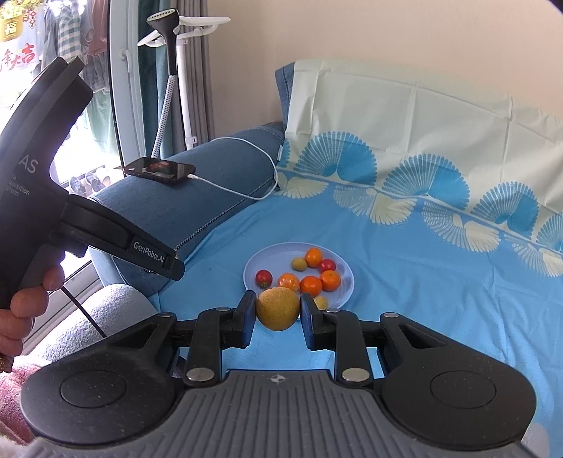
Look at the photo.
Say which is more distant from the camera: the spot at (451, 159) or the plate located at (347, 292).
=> The spot at (451, 159) is the farther one.
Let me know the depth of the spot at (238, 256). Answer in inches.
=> The spot at (238, 256) sits about 21.0 in away.
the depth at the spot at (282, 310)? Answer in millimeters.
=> Looks like 122 mm.
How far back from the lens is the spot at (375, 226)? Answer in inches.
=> 24.9 in.
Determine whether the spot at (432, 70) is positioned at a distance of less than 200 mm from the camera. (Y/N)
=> N
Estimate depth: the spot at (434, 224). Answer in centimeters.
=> I'd say 63.4 cm.
